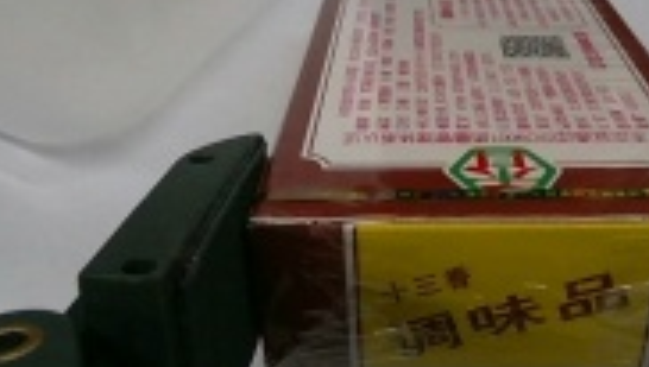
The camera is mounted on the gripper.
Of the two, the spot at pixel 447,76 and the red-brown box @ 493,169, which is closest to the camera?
The red-brown box @ 493,169.
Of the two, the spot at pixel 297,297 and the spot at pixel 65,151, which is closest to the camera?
The spot at pixel 297,297.
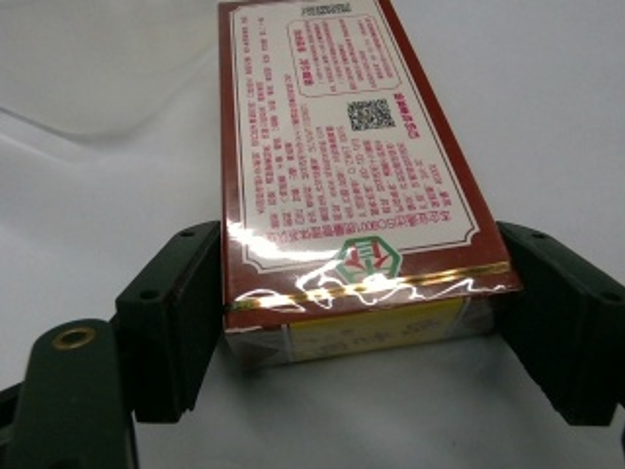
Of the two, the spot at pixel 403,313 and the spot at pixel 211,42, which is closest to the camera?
The spot at pixel 403,313.
